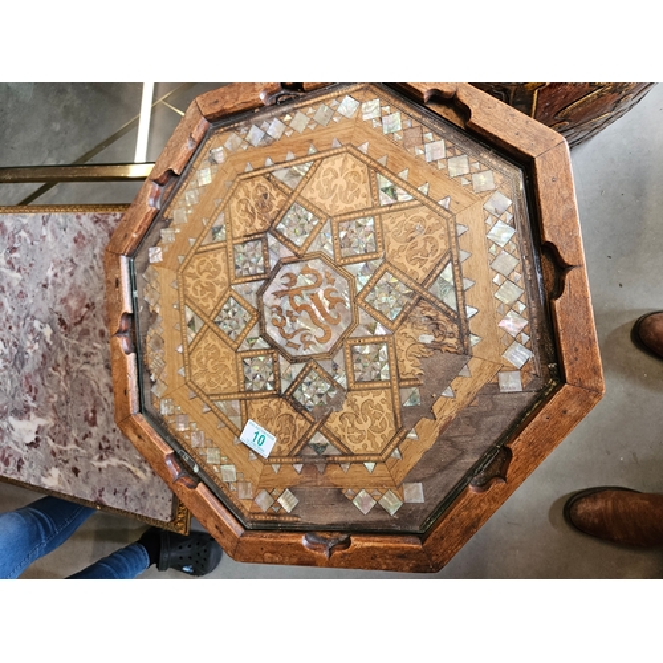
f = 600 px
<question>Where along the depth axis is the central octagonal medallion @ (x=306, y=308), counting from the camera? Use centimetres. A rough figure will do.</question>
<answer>Its depth is about 65 centimetres.</answer>
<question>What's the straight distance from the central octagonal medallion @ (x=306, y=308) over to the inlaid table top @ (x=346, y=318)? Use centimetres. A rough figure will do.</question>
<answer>They're about 5 centimetres apart.</answer>
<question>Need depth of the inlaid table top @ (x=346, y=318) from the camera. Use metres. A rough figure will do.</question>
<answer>About 0.63 metres from the camera.</answer>
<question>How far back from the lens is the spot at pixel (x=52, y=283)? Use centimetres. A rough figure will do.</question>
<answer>The spot at pixel (x=52, y=283) sits about 88 centimetres away.</answer>
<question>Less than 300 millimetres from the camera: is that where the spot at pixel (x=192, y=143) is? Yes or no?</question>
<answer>no</answer>
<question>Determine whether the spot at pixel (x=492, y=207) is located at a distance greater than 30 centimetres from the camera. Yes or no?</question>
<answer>yes</answer>
